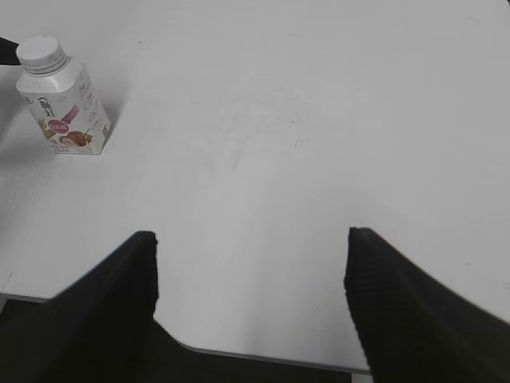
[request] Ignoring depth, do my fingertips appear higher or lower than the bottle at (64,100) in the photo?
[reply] The fingertips are lower in the photo.
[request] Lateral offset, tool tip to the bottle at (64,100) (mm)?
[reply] 179 mm left, approximately.
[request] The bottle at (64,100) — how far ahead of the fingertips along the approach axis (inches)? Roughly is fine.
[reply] Roughly 11 in.
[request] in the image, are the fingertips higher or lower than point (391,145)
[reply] In the image, the fingertips appear lower than point (391,145).
